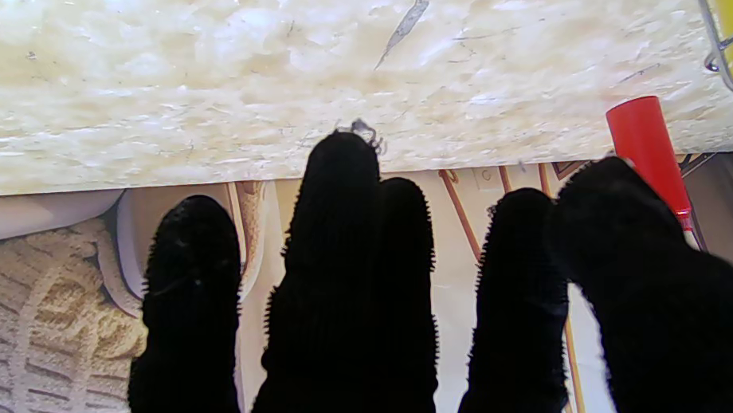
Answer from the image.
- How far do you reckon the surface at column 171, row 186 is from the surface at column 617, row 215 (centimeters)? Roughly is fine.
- 42 centimeters.
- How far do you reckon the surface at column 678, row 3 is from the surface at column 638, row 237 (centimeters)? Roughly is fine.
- 27 centimeters.
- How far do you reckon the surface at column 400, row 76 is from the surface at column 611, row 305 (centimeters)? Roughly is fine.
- 25 centimeters.
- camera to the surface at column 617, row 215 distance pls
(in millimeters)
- 70 millimeters.
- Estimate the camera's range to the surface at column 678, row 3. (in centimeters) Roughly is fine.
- 25 centimeters.
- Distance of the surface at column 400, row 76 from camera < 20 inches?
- Yes.
